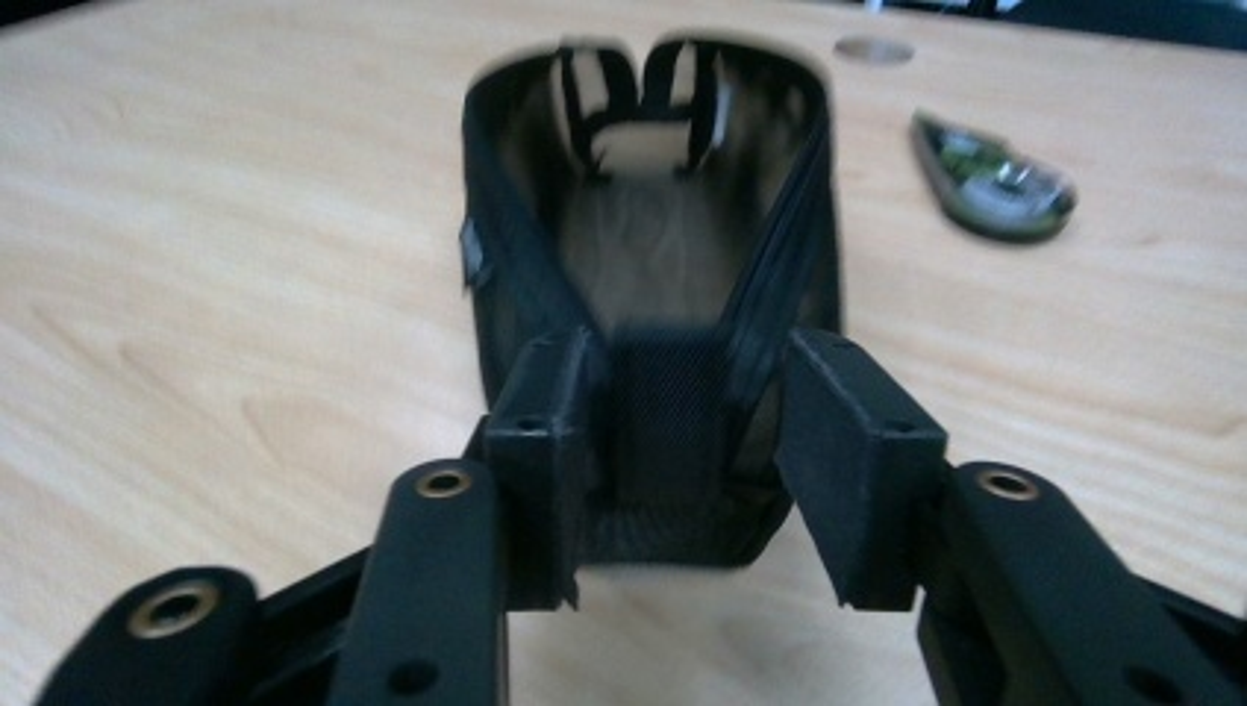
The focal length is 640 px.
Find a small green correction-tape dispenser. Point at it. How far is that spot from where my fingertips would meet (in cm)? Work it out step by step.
Where the fingertips would meet: at (673, 389), depth ~ 11.2 cm
Small green correction-tape dispenser: at (1007, 198), depth ~ 25.6 cm
Ahead = object depth - fingertip depth = 25.6 - 11.2 = 14.4 cm
Right of the fingertips ~ 14.6 cm
Down from the fingertips ~ -6.8 cm
Distance = sqrt(ahead**2 + right**2 + down**2) = sqrt(14.4**2 + 14.6**2 + (-6.8)**2) = 21.6 cm
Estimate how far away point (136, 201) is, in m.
0.29
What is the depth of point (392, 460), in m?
0.18
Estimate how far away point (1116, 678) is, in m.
0.04
